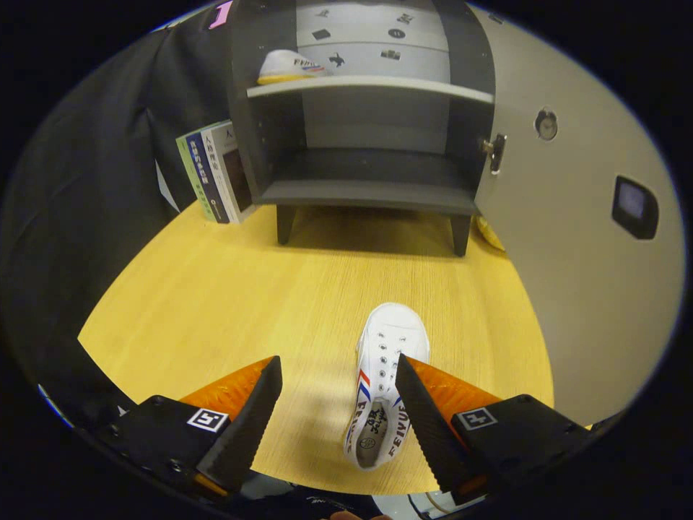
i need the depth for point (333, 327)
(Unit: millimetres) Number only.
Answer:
279
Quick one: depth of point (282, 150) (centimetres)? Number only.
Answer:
38.0
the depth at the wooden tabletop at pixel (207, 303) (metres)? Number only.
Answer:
0.311
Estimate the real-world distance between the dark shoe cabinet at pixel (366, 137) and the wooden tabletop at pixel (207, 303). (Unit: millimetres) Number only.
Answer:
531
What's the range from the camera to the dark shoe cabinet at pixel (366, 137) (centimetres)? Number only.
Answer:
50.7
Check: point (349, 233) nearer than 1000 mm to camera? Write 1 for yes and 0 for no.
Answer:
1
